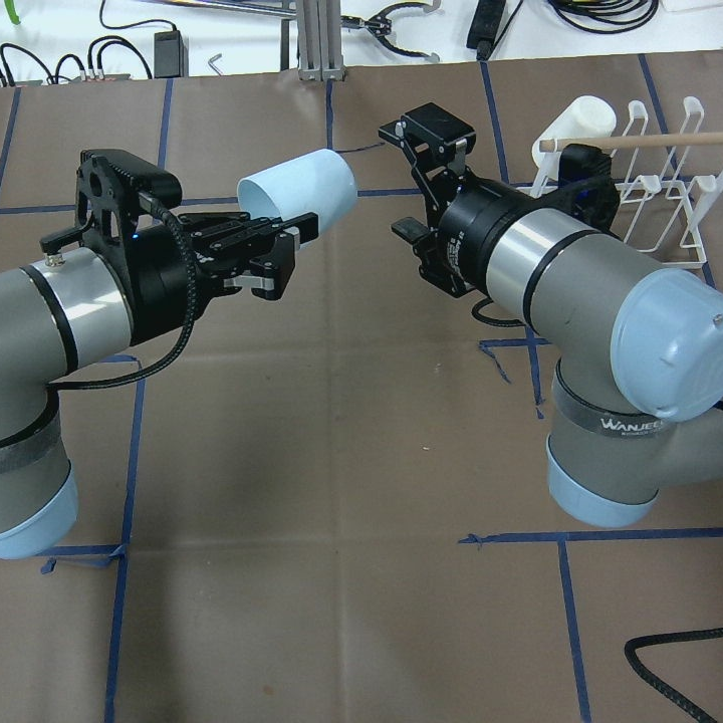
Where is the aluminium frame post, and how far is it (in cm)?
(320, 58), 102.9 cm
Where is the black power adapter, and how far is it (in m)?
(171, 48), 1.216 m
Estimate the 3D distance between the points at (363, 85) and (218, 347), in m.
0.47
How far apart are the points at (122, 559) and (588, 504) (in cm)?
53.0
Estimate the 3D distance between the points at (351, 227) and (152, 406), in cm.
35.8
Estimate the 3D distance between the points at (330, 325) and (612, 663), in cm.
49.0
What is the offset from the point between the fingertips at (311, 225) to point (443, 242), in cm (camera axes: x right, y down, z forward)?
9.6, 2.6, -7.1
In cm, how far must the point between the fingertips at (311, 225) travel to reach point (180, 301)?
15.4
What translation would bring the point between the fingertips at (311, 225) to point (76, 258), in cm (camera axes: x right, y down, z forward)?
-15.1, 4.6, -12.9
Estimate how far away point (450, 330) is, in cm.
89.0
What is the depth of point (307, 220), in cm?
56.8
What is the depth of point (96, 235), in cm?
45.8
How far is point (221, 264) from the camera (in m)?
0.50
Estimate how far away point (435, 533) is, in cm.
78.6
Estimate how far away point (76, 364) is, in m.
0.45
